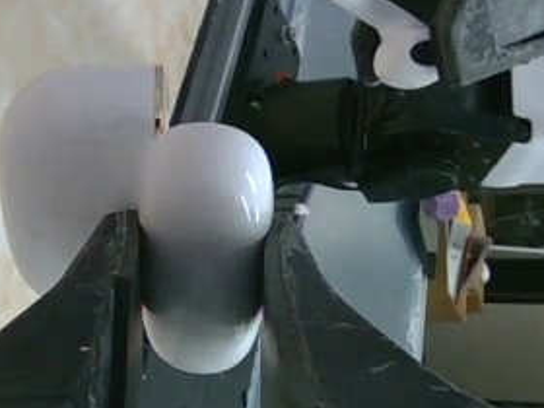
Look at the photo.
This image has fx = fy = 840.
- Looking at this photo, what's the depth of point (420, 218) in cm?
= 101.0
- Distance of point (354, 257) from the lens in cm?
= 73.0
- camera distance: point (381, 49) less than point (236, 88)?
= Yes
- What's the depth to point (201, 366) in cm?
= 14.8
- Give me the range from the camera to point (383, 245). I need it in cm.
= 83.5
